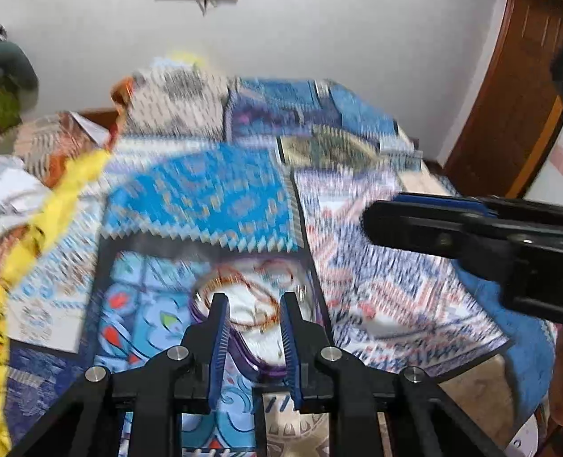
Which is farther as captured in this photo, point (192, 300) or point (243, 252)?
point (243, 252)

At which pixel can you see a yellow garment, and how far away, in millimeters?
(45, 222), 285 millimeters

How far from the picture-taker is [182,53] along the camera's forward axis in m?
1.141

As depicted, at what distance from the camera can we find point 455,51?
1381 millimetres

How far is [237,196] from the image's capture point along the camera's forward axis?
0.329 metres

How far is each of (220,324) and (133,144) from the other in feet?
1.691

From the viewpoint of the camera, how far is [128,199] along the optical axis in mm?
262

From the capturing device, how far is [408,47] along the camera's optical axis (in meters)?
1.347

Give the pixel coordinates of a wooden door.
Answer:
(519, 79)

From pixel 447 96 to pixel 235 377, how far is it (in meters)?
2.298

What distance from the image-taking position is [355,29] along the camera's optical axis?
122.9 cm

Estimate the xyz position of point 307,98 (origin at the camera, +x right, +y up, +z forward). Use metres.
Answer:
(0.088, 0.406, 0.791)

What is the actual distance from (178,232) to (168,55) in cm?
133.4

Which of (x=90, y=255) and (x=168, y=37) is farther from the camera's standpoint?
(x=168, y=37)

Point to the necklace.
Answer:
[258,293]

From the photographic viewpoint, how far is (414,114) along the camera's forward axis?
175.6 cm

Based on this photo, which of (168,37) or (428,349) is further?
(168,37)

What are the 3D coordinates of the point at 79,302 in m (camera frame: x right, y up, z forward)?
(-0.191, -0.072, 0.204)

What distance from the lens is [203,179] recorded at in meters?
0.334

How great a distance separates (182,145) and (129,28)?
3.595 ft
